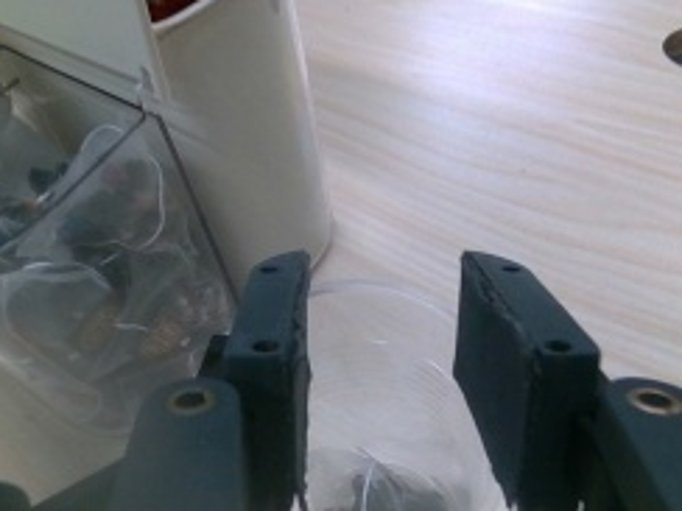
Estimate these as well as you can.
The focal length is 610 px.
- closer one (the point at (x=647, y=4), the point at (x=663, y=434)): point at (x=663, y=434)
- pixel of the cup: (x=375, y=456)
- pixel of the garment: No garment visible
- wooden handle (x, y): No wooden handle in view
